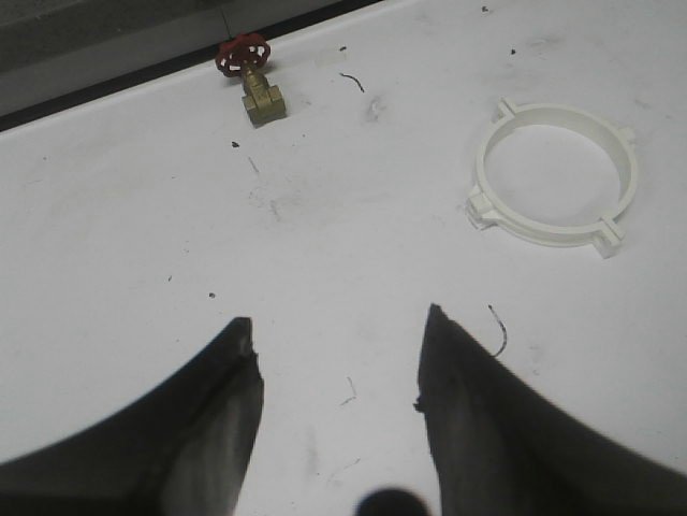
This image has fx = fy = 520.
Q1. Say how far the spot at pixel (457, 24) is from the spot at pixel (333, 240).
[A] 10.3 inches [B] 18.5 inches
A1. A

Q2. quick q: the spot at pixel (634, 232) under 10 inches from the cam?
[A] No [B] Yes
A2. A

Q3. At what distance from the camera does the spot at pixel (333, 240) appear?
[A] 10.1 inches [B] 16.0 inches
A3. B

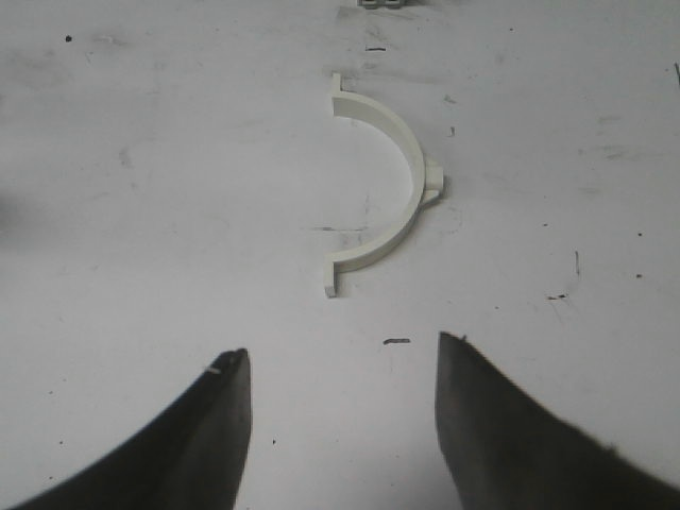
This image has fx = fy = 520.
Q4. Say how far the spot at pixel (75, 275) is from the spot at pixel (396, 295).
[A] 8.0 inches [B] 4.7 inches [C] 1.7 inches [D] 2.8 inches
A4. A

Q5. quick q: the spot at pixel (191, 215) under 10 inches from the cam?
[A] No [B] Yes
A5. A

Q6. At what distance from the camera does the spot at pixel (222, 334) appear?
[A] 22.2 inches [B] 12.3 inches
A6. B

